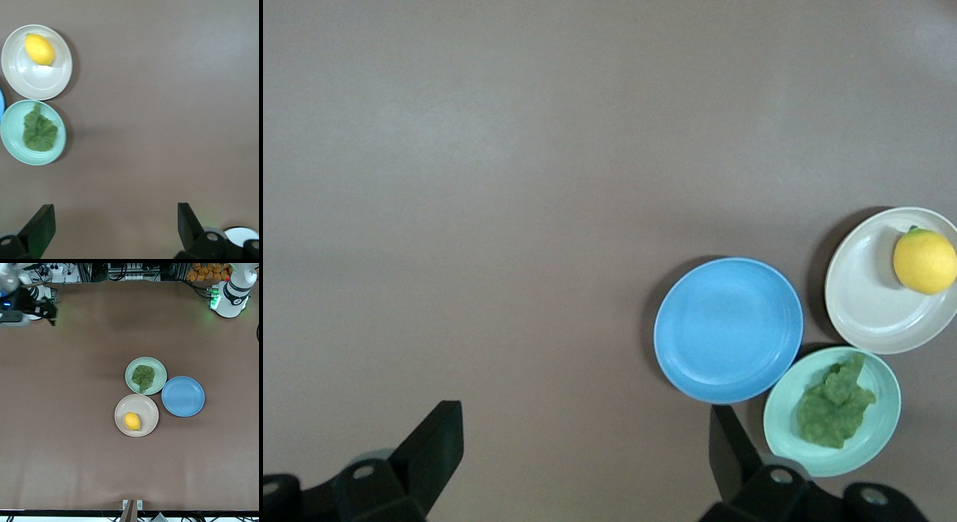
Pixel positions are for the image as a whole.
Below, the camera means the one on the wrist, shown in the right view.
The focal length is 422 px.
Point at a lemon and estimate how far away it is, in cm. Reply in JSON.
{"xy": [924, 261], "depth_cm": 50.4}
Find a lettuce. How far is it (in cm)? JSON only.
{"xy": [832, 399], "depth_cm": 57.2}
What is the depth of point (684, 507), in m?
0.621
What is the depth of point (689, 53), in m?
0.496
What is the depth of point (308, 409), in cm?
55.3
